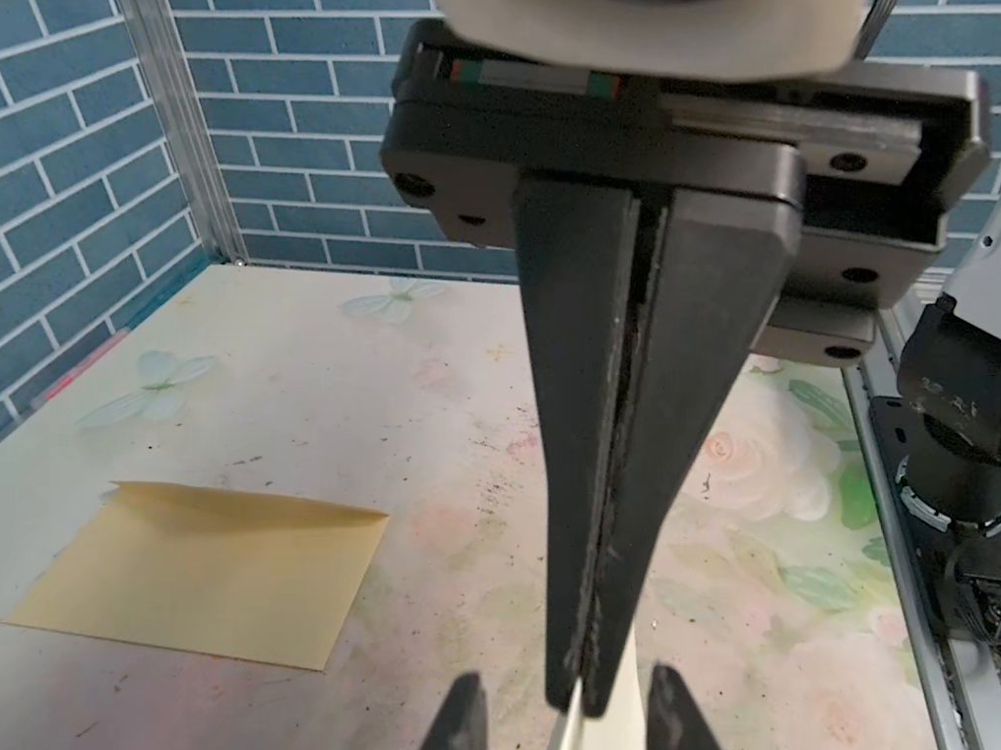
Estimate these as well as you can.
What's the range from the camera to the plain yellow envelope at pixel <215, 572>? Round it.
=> 0.45m
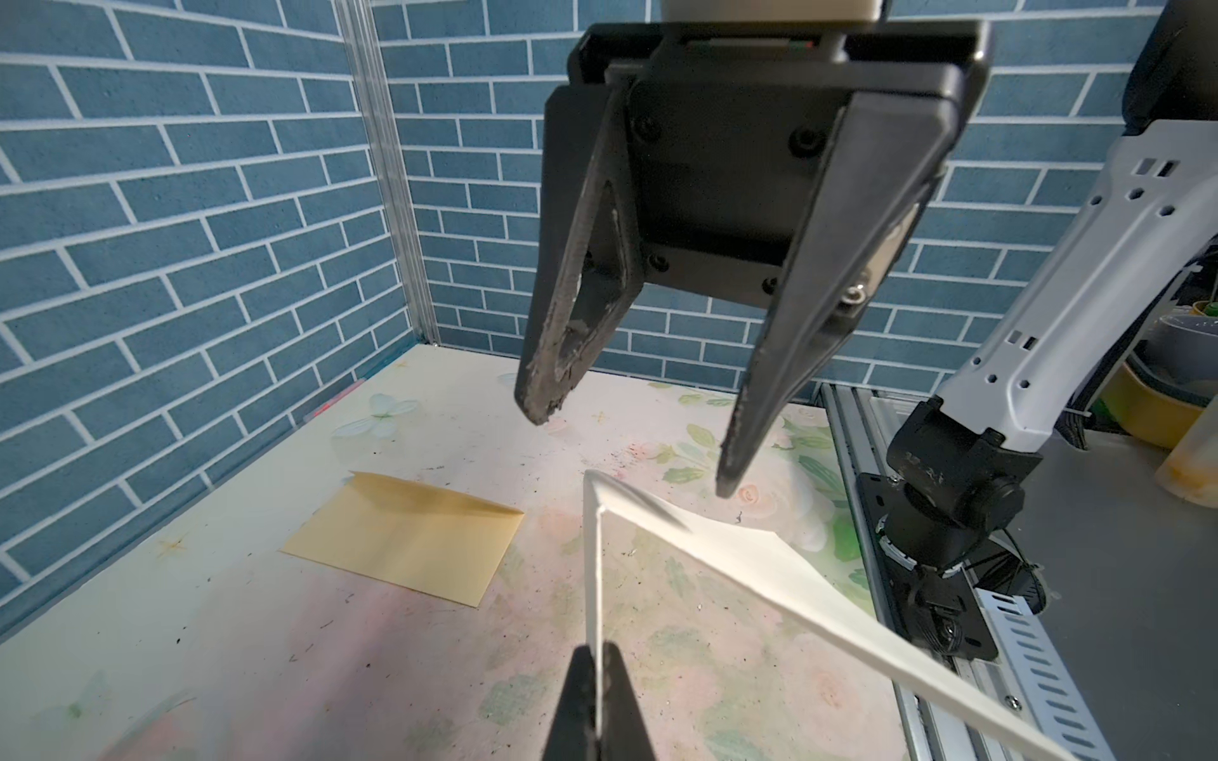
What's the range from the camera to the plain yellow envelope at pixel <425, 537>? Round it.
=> 0.45m
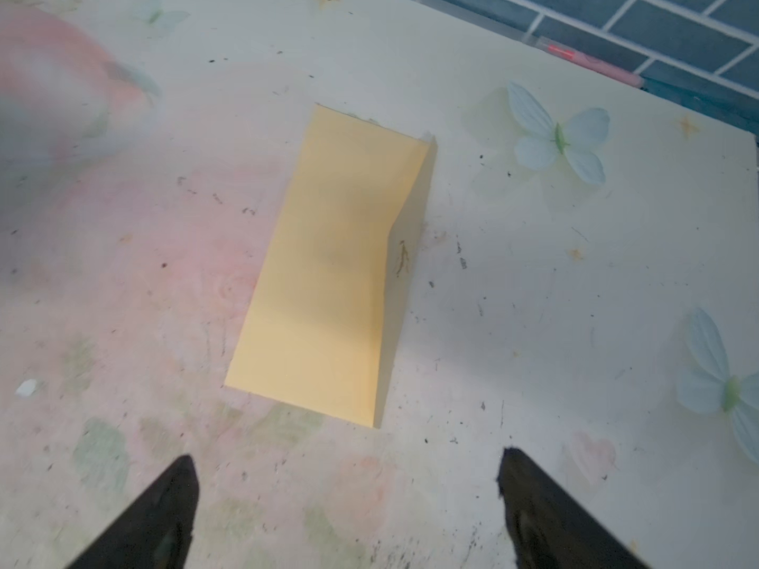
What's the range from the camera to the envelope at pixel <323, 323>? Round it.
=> 0.26m
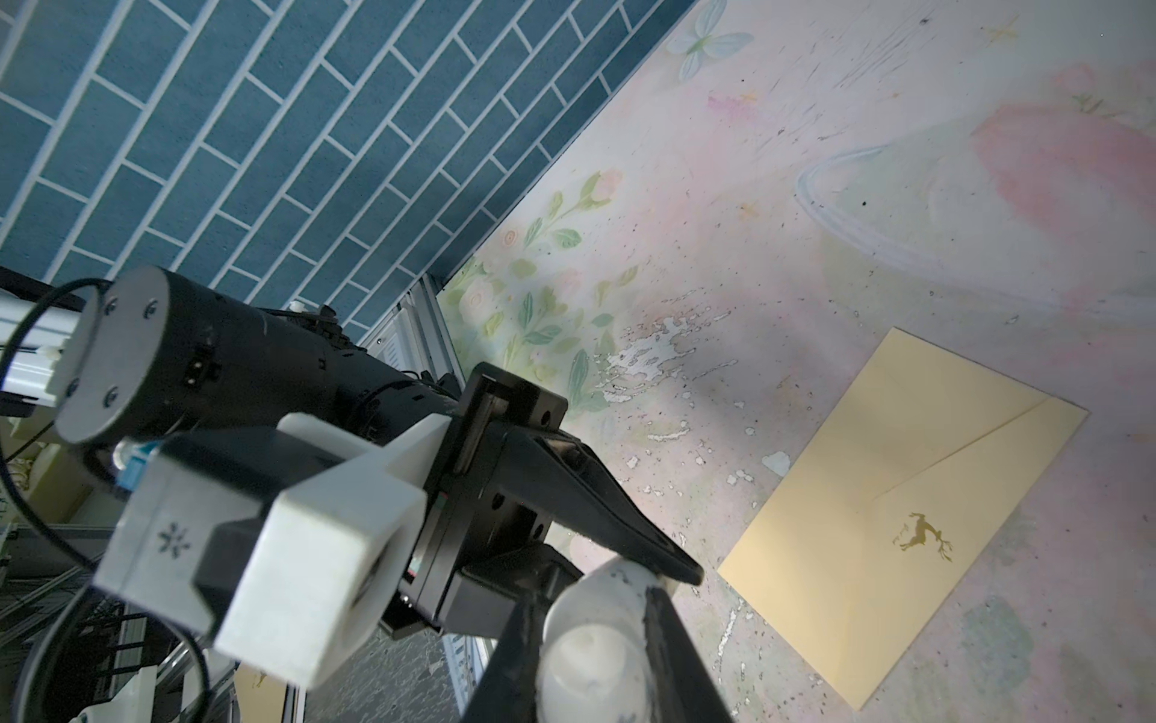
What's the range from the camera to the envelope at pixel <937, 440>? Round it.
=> 0.28m
